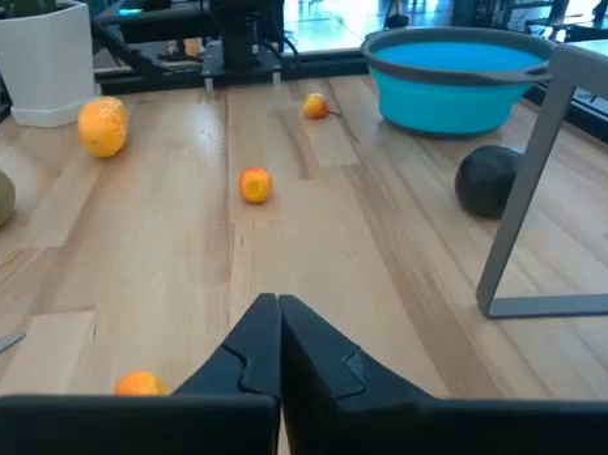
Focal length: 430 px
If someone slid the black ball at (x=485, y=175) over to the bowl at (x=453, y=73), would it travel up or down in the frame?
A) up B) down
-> A
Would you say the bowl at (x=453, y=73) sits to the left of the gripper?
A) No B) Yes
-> A
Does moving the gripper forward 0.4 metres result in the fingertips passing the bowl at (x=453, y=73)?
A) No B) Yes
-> B
